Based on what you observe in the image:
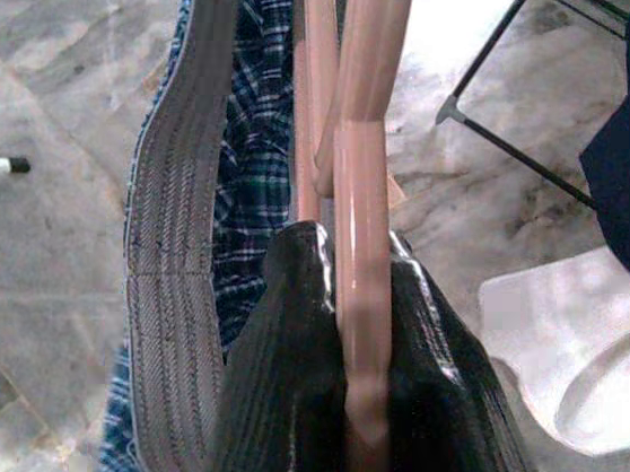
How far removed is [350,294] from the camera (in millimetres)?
62

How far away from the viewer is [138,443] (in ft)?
0.391

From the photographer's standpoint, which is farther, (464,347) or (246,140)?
(246,140)

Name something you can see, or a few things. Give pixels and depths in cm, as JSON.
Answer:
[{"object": "grey waistband", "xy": [169, 286], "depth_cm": 13.4}]

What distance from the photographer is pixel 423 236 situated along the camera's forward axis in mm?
891

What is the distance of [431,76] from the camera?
3.682 ft

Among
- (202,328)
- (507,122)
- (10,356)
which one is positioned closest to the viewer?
(202,328)

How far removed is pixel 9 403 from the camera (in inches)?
24.77

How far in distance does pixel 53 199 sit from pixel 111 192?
0.093m

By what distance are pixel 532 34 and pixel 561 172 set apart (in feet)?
1.581

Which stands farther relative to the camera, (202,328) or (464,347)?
(202,328)

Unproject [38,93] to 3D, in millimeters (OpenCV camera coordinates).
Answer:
(-526, -272, 857)

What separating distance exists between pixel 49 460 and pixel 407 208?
0.714 meters

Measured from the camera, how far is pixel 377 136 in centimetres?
6.7

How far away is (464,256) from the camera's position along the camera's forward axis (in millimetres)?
890

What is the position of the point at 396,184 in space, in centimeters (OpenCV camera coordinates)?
(16.6, -10.4, 93.6)

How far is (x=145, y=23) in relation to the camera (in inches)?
39.16

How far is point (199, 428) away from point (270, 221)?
0.253 feet
